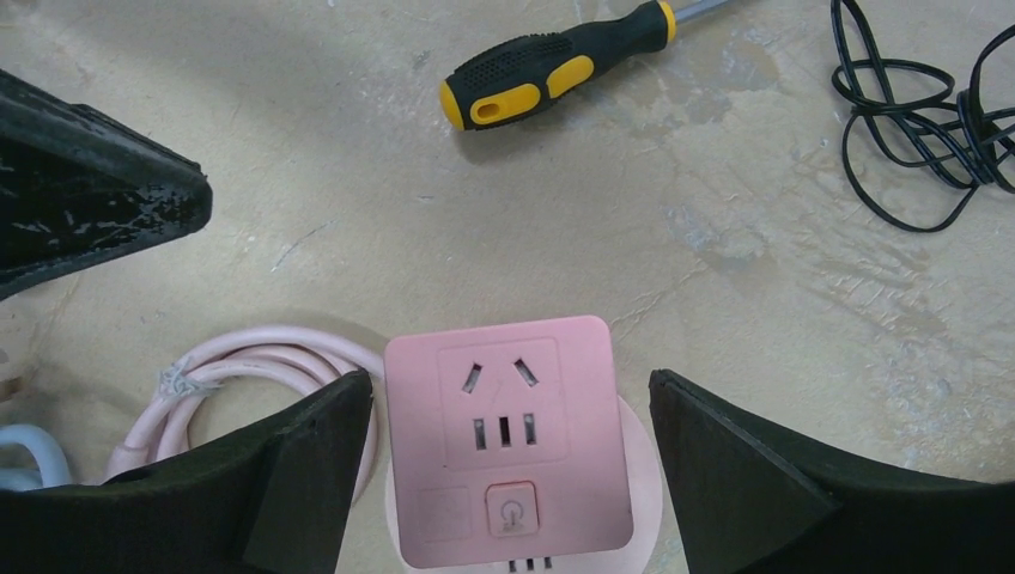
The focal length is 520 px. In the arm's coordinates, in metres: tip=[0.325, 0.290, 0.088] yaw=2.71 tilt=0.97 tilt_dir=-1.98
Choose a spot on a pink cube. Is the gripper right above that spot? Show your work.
Pink cube: pixel (509, 443)
Going straight down, the gripper lands at: (510, 386)
Error right in the picture ~ 0.001 m
Error up in the picture ~ -0.014 m
Picture right, in the arm's axes = (cos(yaw), sin(yaw)) = (cos(2.71), sin(2.71)) = (-0.908, 0.418)
Picture up, in the arm's axes = (-sin(yaw), cos(yaw)) = (-0.418, -0.908)
Move = error right * picture right + error up * picture up = 0.001 * (-0.908, 0.418) + (-0.014) * (-0.418, -0.908) = (0.005, 0.013) m
Target = tip + move = (0.325, 0.290) + (0.005, 0.013) = (0.330, 0.303) m
Distance to move = sqrt(0.005**2 + 0.013**2) = 0.014 m
Lined up (within 0.02 m)? 0.014 < 0.02, so yes
